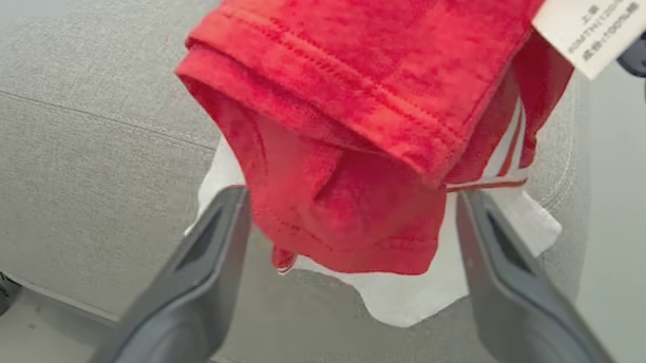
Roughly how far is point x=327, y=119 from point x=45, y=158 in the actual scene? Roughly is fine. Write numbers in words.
thirty-four centimetres

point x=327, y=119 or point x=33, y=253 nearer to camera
point x=327, y=119

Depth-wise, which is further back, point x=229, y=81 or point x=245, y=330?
point x=245, y=330

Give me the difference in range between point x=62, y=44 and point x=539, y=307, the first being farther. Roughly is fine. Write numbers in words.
thirty-five centimetres

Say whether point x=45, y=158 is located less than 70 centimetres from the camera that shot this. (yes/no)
yes

